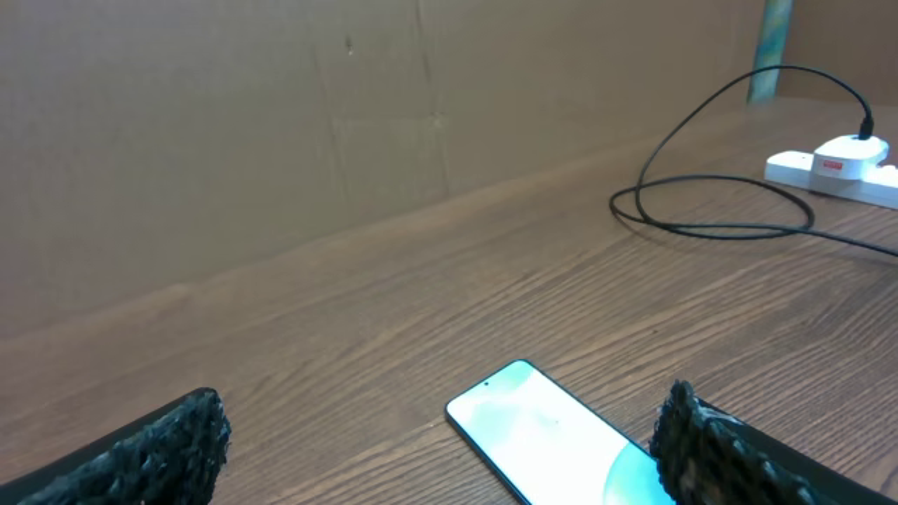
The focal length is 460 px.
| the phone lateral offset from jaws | right 2.7 inches |
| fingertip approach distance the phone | 4.6 inches |
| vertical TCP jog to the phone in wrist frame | down 6.1 inches |
